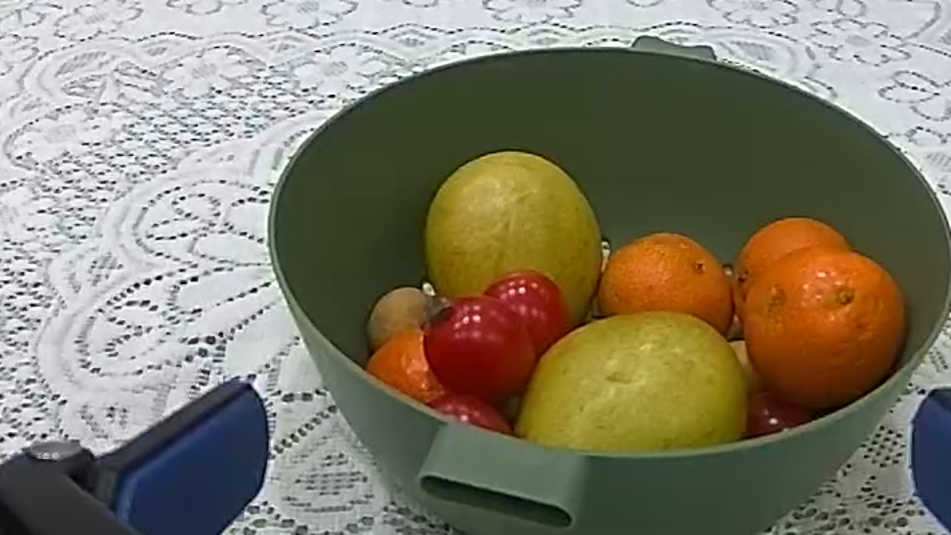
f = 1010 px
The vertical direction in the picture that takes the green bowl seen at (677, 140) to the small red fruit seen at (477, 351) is down.
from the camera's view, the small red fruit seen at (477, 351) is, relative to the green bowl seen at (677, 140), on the left.
